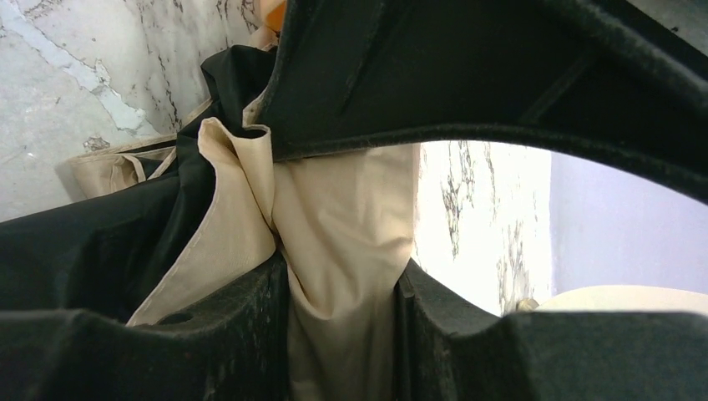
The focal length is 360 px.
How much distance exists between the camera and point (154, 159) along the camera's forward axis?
11.5 cm

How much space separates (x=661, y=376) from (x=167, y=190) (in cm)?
11.4

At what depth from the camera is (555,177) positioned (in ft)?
1.844

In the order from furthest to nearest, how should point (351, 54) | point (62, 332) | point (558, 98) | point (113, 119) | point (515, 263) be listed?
point (515, 263) → point (113, 119) → point (351, 54) → point (558, 98) → point (62, 332)

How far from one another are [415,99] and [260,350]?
6.6cm

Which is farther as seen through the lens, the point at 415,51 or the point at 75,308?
the point at 75,308

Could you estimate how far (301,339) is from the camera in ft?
0.358

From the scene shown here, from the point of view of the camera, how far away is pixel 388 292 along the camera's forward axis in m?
0.104

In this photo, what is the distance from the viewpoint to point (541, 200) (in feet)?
1.645

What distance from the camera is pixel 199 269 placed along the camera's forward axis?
9.7cm

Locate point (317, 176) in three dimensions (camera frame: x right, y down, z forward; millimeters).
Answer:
(-11, -7, 105)

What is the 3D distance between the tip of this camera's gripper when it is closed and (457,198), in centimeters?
16.7

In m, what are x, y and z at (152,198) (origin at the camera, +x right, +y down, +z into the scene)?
(-0.060, -0.001, 0.105)

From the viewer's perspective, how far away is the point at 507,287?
0.391 m

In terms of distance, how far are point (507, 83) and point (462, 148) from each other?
23.9 centimetres

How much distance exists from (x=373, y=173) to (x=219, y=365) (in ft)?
0.212

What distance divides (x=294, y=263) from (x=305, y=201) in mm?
19

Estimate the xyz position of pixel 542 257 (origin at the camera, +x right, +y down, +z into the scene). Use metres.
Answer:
(0.265, 0.079, 0.513)

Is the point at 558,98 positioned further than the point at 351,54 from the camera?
No

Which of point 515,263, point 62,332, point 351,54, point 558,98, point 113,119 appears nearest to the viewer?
point 62,332

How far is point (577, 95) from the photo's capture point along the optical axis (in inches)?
2.37

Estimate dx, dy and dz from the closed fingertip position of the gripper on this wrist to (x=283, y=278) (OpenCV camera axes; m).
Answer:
(-0.016, 0.004, -0.043)

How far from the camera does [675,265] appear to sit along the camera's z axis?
479mm

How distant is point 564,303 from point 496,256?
9.6cm

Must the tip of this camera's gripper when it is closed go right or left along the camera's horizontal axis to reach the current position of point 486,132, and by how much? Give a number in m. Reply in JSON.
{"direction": "right", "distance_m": 0.031}

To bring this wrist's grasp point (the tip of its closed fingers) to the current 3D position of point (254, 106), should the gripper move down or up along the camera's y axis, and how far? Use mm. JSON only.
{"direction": "up", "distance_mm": 47}

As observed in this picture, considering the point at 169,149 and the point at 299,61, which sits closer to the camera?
the point at 299,61
